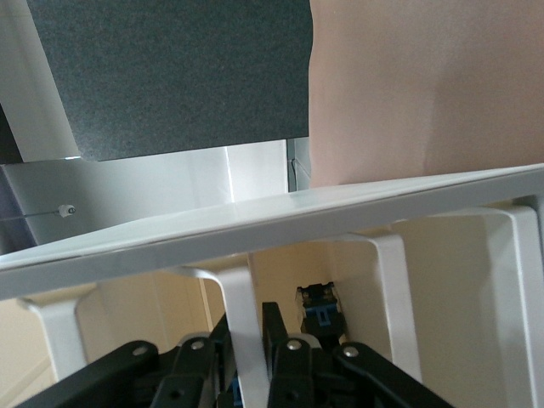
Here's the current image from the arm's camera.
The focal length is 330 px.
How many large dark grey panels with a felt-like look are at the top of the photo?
One panel

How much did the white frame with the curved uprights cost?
I can't tell what the white frame cost from a photo.

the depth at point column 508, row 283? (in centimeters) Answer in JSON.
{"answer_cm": 16.2}

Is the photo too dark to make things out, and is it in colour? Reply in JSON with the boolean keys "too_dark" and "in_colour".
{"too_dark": false, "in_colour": true}

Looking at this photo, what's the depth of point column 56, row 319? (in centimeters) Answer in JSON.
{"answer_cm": 12.1}

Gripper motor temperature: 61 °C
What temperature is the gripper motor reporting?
The gripper motor is reporting 61 °C.

